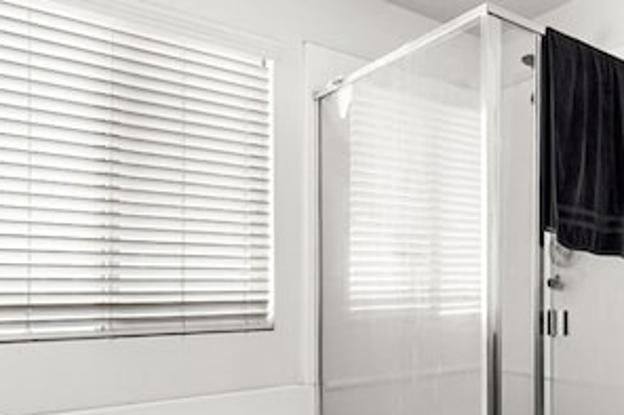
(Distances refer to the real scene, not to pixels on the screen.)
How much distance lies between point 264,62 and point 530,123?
1167mm

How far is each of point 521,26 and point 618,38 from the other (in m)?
0.99

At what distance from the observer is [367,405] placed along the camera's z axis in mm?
2235

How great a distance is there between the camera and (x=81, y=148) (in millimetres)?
2220

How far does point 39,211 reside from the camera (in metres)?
2.13

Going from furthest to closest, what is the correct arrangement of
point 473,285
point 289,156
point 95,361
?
point 289,156, point 95,361, point 473,285

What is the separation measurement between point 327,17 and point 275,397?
1.59 meters

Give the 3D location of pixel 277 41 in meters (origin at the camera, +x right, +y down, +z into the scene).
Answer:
(-0.12, -0.64, 2.63)

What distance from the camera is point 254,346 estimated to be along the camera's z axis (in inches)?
96.3

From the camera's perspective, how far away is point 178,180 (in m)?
2.39

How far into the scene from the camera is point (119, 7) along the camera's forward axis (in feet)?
7.68

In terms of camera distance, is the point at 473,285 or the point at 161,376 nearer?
the point at 473,285

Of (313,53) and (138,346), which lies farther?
(313,53)

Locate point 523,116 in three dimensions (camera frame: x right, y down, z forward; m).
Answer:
(0.65, -0.27, 1.87)

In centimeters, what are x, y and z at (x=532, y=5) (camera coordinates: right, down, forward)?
(104, -93, 293)

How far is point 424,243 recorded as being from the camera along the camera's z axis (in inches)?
80.1

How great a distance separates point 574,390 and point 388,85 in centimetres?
124

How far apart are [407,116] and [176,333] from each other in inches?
44.5

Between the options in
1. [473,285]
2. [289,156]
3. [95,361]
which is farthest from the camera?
[289,156]

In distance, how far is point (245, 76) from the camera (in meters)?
2.58

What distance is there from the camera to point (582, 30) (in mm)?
2759

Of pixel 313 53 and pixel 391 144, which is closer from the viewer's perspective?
pixel 391 144

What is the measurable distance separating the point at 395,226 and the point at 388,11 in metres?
1.24
